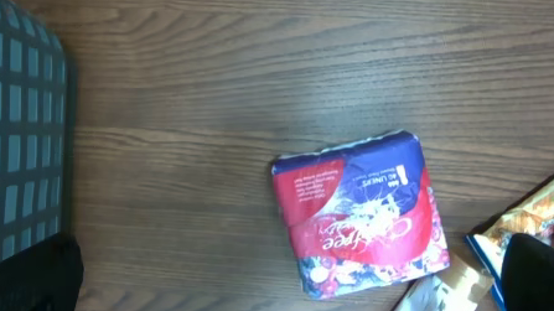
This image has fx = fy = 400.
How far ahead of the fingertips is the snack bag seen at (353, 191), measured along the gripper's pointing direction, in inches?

Something like 8.3 inches.

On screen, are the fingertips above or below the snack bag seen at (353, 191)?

In the shot, the fingertips are below the snack bag seen at (353, 191).

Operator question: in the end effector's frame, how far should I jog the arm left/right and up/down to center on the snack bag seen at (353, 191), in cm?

It's 5.9 centimeters right and 14.0 centimeters down in the gripper's frame.

